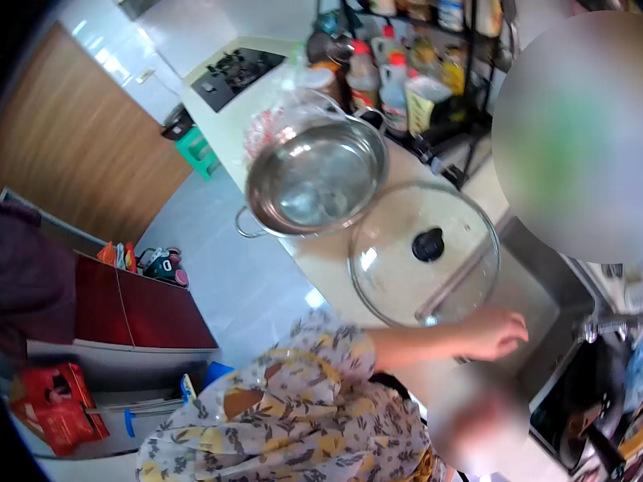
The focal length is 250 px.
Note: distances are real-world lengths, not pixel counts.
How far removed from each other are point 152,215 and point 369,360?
267.1 cm

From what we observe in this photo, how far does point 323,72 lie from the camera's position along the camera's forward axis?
0.517m

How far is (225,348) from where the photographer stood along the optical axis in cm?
143.9

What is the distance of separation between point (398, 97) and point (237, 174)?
1.627ft

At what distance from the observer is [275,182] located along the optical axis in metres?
0.567

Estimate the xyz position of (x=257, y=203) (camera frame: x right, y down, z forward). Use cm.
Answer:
(-14.9, -8.7, 55.4)

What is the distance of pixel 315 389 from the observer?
0.207 meters

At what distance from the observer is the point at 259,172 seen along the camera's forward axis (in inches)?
22.21

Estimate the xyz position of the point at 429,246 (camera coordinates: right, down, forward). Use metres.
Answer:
(0.180, 0.009, 0.386)

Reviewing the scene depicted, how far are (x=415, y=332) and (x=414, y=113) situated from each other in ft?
1.306

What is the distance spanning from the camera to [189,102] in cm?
110.5

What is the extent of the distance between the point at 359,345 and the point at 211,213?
2.067m

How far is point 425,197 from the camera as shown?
18.89 inches

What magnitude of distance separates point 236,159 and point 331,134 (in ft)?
1.047

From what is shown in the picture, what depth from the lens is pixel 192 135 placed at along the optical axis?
1764 millimetres

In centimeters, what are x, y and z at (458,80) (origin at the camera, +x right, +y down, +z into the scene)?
(23.5, -29.4, 32.1)

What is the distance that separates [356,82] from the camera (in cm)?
47.5
